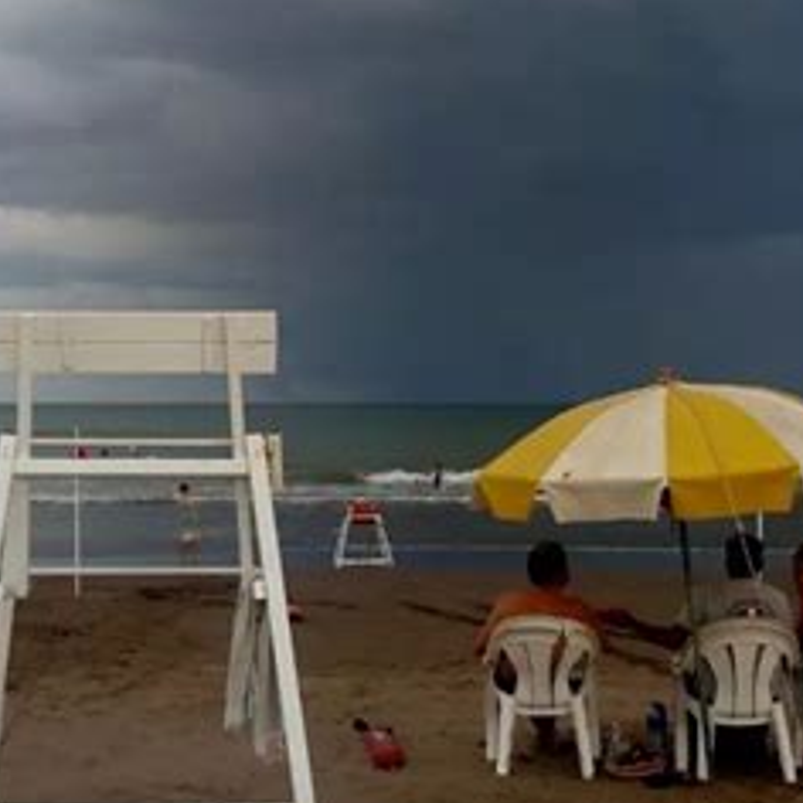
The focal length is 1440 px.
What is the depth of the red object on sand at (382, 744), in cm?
729.9
